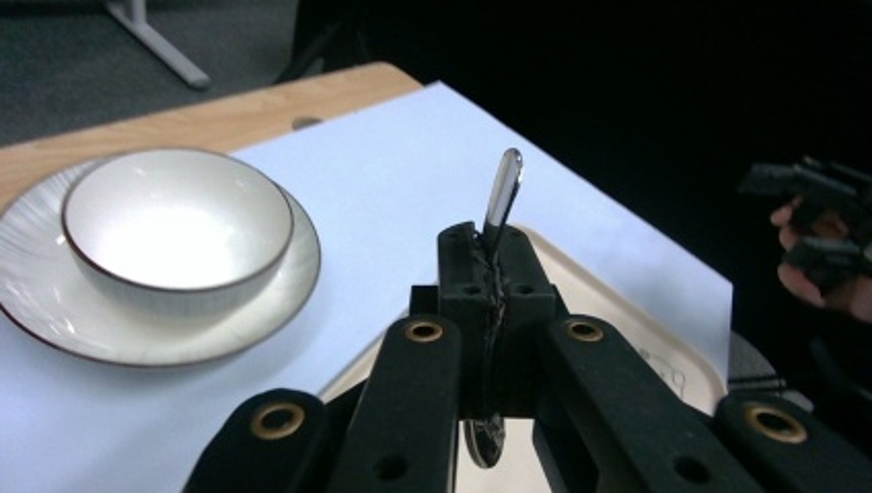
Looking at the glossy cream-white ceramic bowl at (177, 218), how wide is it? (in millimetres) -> 114 mm
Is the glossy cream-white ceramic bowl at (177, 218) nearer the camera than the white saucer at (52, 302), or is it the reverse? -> The white saucer
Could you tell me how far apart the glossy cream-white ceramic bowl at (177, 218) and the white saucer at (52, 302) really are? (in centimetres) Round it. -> 8 cm
